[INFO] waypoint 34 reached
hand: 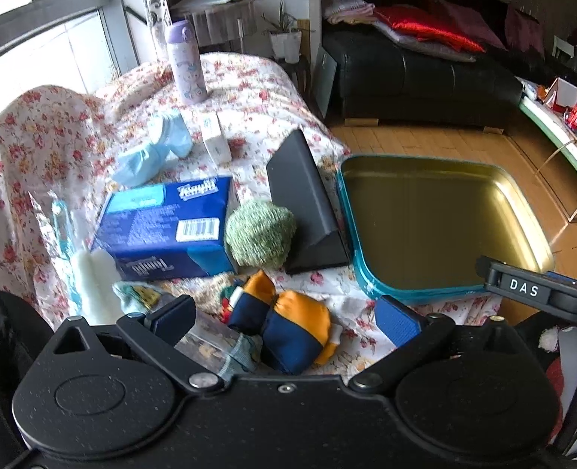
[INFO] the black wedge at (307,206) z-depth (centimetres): 26
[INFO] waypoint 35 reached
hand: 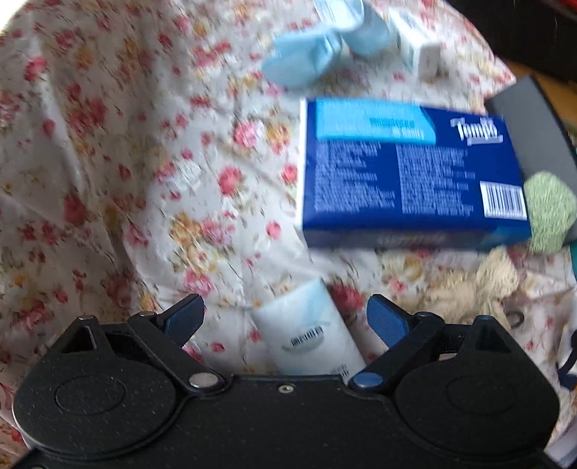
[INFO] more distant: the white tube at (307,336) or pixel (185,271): pixel (185,271)
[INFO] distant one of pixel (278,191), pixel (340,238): pixel (278,191)
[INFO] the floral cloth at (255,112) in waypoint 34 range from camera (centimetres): 46
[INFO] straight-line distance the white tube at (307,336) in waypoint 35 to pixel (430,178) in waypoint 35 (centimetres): 12
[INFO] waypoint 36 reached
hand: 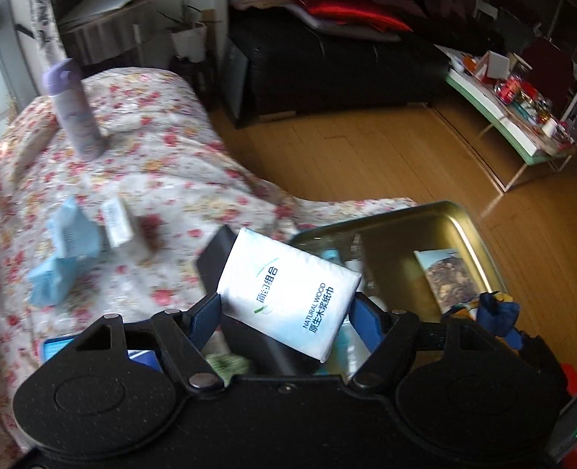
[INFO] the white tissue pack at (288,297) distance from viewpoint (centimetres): 14
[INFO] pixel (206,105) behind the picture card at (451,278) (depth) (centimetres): 78
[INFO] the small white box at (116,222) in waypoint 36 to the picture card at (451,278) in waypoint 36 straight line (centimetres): 40
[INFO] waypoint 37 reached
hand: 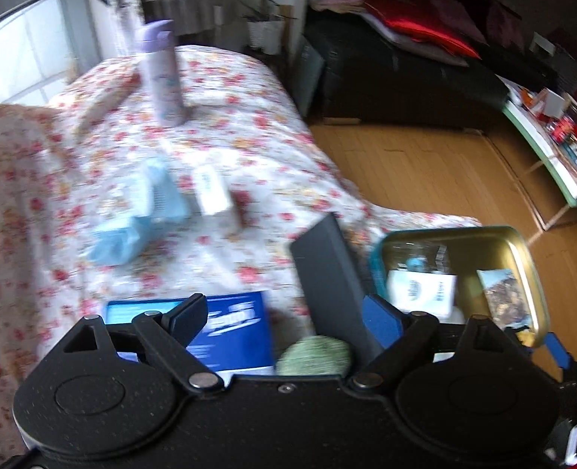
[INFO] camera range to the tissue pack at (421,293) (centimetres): 26
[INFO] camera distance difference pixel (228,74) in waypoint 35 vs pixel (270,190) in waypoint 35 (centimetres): 5
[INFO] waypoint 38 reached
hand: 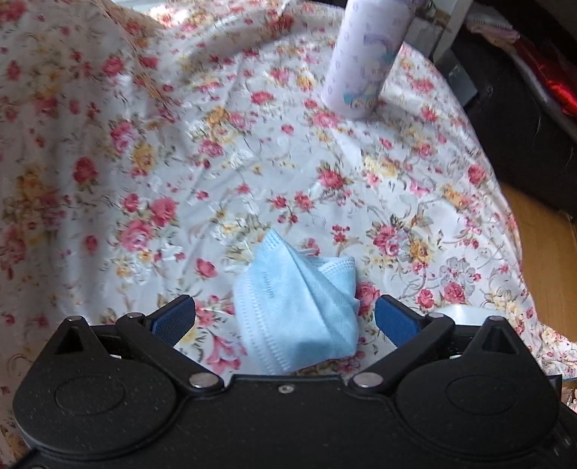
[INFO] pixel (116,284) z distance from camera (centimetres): 18
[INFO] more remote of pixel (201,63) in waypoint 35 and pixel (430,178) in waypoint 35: pixel (201,63) in waypoint 35
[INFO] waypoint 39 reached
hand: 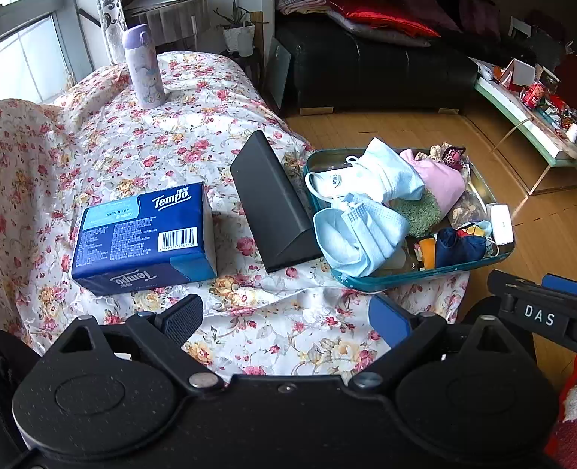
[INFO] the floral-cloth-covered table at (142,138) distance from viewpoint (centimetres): 43
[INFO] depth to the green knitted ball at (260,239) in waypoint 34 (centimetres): 23
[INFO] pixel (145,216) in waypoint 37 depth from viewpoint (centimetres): 26
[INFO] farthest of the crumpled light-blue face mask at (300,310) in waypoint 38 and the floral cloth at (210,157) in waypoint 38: floral cloth
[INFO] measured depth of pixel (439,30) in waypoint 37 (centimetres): 72
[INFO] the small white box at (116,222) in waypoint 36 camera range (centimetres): 27
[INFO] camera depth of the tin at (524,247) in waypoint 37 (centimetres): 34
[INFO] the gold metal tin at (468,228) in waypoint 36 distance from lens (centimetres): 37
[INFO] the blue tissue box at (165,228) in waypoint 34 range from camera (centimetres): 24
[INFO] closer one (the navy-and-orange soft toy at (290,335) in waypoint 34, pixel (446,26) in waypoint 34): navy-and-orange soft toy at (290,335) in waypoint 34
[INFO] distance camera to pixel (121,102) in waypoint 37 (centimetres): 46
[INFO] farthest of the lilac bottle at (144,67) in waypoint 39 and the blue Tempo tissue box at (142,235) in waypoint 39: lilac bottle
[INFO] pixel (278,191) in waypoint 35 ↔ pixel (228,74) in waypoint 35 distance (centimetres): 16
